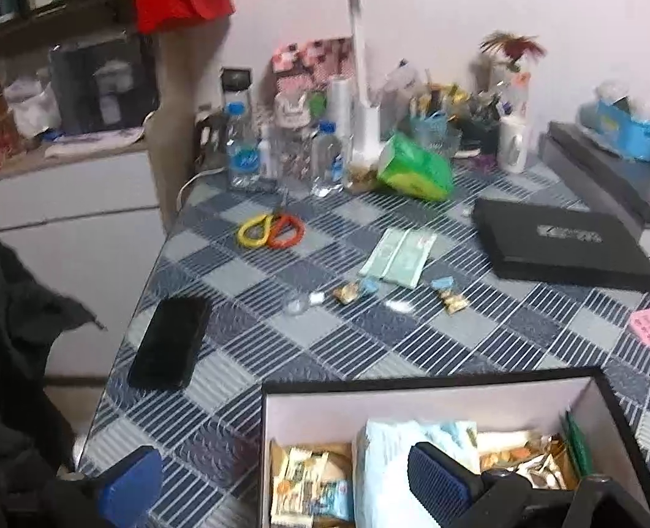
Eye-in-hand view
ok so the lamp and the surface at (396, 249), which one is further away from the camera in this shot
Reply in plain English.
When the lamp and the surface at (396, 249) are compared by camera distance, the farther is the lamp.
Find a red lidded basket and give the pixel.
This image doesn't seem to have a red lidded basket in it.
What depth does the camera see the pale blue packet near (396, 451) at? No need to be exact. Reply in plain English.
The camera sees the pale blue packet near (396, 451) at a depth of 30cm.
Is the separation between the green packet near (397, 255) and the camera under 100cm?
yep
